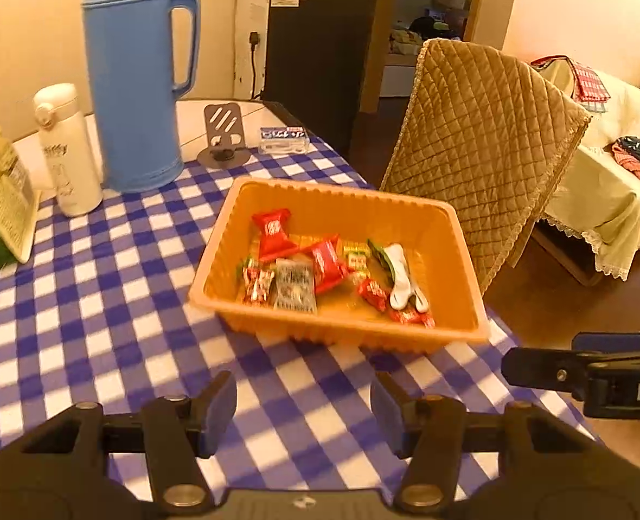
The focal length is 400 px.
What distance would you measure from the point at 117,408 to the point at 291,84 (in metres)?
0.921

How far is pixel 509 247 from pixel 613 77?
208.4 centimetres

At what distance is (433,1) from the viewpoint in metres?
3.638

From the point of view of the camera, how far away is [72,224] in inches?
18.94

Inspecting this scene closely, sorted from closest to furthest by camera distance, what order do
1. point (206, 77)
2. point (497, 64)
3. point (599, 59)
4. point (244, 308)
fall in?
point (244, 308) < point (497, 64) < point (206, 77) < point (599, 59)

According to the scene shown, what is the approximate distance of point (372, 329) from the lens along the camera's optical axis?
33.4 centimetres

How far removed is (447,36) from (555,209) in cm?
230.2

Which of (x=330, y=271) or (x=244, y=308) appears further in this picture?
(x=330, y=271)

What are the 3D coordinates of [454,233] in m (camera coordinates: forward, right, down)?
(0.449, 0.155, -0.032)

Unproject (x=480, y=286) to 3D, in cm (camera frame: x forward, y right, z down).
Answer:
(91.8, 38.6, 6.0)

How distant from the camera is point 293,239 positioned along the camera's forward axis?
1.653 feet

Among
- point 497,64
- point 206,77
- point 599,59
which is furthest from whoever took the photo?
point 599,59

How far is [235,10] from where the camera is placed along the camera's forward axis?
3.506 feet

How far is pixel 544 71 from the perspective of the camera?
1.599 m

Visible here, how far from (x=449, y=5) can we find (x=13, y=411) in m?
4.770

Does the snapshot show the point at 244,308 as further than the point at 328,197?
No

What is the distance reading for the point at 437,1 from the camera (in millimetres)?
3653

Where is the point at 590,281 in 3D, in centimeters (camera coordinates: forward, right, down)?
(165.1, 132.1, 8.4)

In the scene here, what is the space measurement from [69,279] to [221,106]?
0.347m

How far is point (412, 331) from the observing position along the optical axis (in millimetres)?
336

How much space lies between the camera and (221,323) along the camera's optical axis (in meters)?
0.396

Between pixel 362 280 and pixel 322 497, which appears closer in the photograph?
pixel 322 497

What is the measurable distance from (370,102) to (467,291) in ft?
8.969
